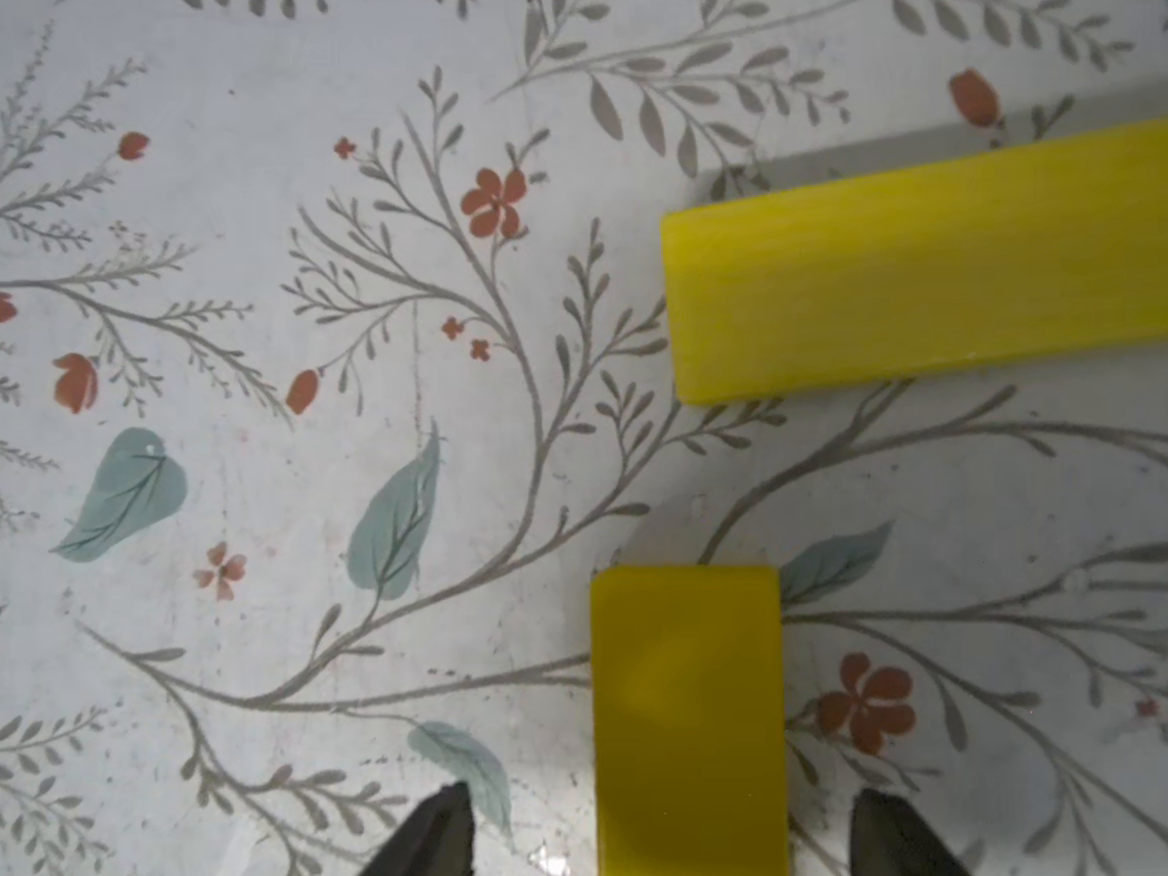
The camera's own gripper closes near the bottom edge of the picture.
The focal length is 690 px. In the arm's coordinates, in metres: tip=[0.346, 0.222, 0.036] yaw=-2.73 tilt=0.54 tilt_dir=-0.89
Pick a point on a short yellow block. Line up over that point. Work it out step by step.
Short yellow block: at (692, 772)
Where the gripper would land: (684, 801)
Gap right in the image ~ 0.001 m
Gap up in the image ~ 0.005 m
Image right, in the arm's axes = (cos(yaw), sin(yaw)) = (cos(-2.73), sin(-2.73)) = (-0.916, -0.400)
Image up, in the arm's axes = (-sin(yaw), cos(yaw)) = (0.400, -0.916)
Move = gap right * image right + gap up * image up = 0.001 * (-0.916, -0.400) + 0.005 * (0.400, -0.916) = (0.001, -0.005) m
New position = tip + move = (0.346, 0.222) + (0.001, -0.005) = (0.347, 0.217) m
Length of the move = sqrt(0.001**2 + (-0.005)**2) = 0.005 m
Lined up to begin with (within 0.02 m)? 0.005 < 0.02, so yes
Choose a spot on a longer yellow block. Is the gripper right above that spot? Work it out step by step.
Longer yellow block: at (983, 256)
Where the gripper would land: (684, 801)
Gap right in the image ~ 0.044 m
Gap up in the image ~ 0.077 m
Image right, in the arm's axes = (cos(yaw), sin(yaw)) = (cos(-2.73), sin(-2.73)) = (-0.916, -0.400)
Image up, in the arm's axes = (-sin(yaw), cos(yaw)) = (0.400, -0.916)
Move = gap right * image right + gap up * image up = 0.044 * (-0.916, -0.400) + 0.077 * (0.400, -0.916) = (-0.010, -0.088) m
New position = tip + move = (0.346, 0.222) + (-0.010, -0.088) = (0.336, 0.134) m
Length of the move = sqrt((-0.010)**2 + (-0.088)**2) = 0.089 m
Lined up (within 0.02 m)? 0.089 >= 0.02, so no
